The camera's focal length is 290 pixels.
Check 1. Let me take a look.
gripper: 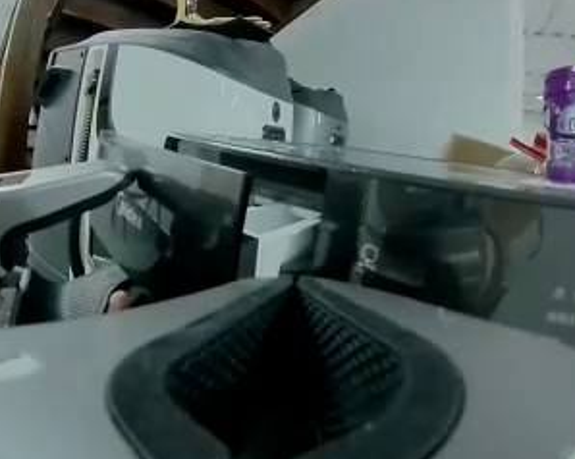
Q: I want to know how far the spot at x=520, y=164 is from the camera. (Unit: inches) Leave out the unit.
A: 24.4
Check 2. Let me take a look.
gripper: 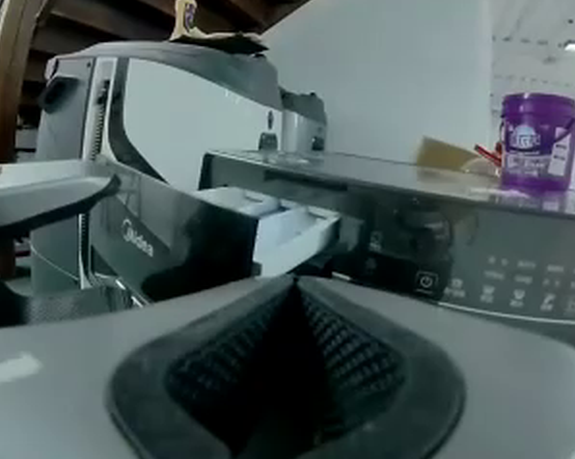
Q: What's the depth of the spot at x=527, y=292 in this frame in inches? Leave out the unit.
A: 8.3
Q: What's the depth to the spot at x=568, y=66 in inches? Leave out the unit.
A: 100.8
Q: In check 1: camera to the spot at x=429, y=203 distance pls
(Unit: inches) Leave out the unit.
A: 5.5
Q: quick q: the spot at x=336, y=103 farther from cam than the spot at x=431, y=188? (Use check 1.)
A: yes
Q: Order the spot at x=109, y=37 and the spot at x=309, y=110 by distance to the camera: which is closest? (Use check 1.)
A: spot at x=109, y=37
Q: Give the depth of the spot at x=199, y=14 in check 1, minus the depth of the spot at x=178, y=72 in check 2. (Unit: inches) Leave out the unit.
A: 28.9
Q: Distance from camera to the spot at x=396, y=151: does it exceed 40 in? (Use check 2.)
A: yes
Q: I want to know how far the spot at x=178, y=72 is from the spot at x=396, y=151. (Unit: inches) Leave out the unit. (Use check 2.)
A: 50.9
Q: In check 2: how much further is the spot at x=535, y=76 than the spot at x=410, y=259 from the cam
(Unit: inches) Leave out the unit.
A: 113.4
